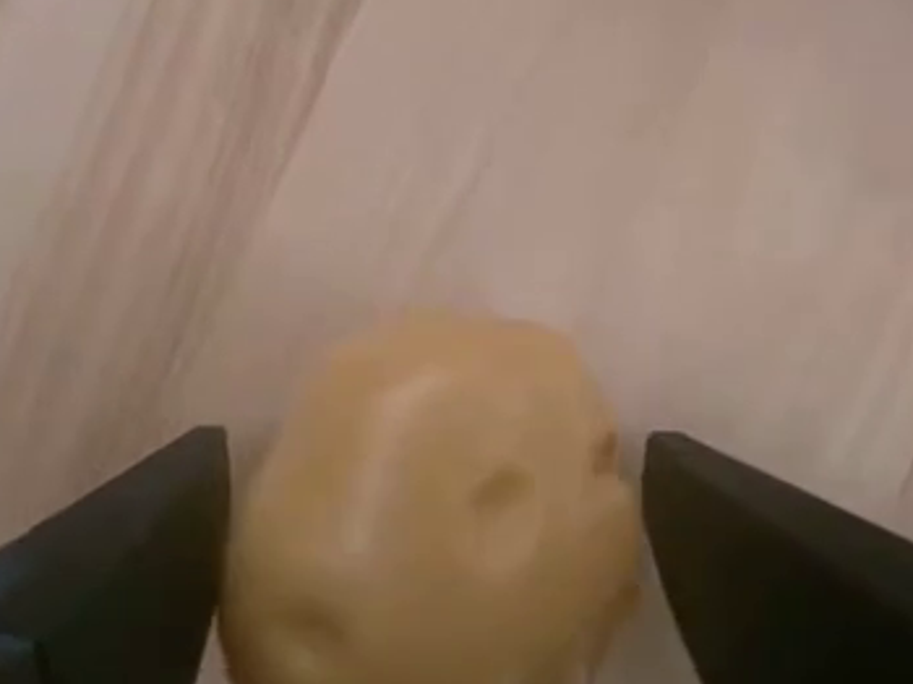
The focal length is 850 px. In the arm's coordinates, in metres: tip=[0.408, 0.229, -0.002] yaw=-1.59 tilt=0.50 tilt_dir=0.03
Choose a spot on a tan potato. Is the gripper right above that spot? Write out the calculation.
Tan potato: pixel (423, 546)
Going straight down, the gripper lands at: (446, 482)
Gap right in the picture: about -0.004 m
Gap up in the picture: about -0.006 m
Picture right, in the arm's axes = (cos(yaw), sin(yaw)) = (cos(-1.59), sin(-1.59)) = (-0.019, -1.000)
Picture up, in the arm's axes = (-sin(yaw), cos(yaw)) = (1.000, -0.019)
Move = gap right * picture right + gap up * picture up = -0.004 * (-0.019, -1.000) + (-0.006) * (1.000, -0.019) = (-0.006, 0.004) m
Target = tip + move = (0.408, 0.229) + (-0.006, 0.004) = (0.402, 0.233) m
Length of the move = sqrt((-0.006)^2 + 0.004^2) = 0.007 m
Lined up (within 0.02 m)? 0.007 < 0.02, so yes
